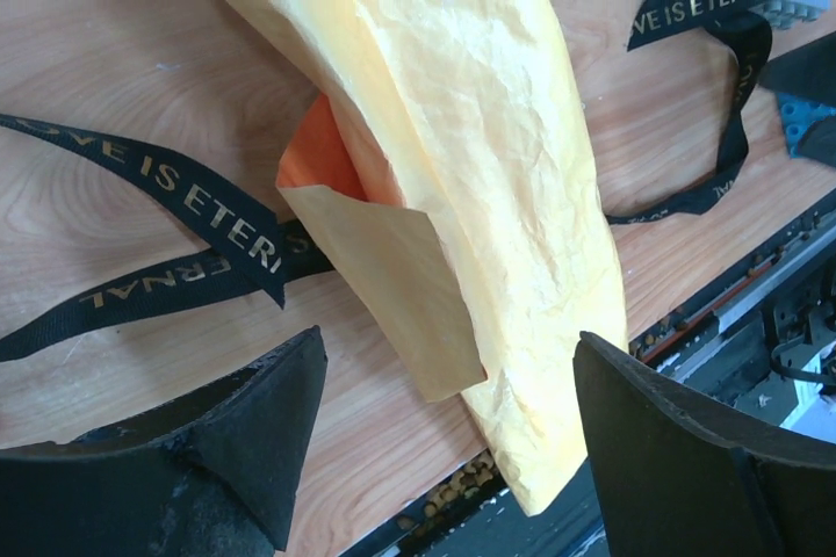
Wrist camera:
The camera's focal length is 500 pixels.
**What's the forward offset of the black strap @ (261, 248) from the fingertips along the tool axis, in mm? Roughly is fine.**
roughly 32 millimeters

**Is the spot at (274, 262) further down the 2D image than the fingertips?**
no

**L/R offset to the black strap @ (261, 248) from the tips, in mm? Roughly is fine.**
62 millimeters to the left

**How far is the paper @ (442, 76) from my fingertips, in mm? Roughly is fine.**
roughly 86 millimeters

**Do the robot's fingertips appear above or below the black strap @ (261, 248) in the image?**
below

